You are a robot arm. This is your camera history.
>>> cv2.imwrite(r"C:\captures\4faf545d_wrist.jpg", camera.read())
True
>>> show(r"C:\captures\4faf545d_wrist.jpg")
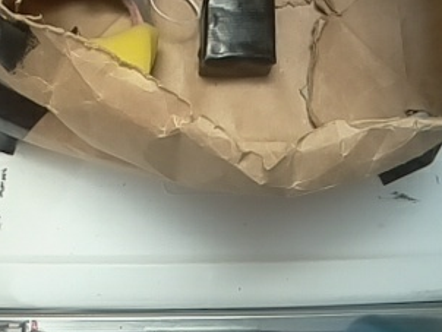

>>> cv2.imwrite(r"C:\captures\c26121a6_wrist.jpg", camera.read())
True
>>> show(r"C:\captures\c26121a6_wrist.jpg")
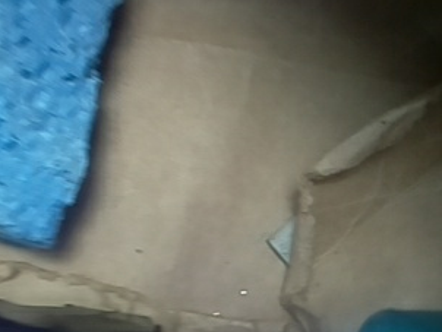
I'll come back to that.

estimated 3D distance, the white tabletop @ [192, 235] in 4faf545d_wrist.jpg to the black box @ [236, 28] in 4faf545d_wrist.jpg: 4.8 inches
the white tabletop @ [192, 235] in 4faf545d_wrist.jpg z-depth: 11.2 inches
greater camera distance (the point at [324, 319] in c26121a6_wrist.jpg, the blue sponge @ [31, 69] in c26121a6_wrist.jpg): the point at [324, 319] in c26121a6_wrist.jpg
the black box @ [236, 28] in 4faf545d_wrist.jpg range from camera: 11.1 inches
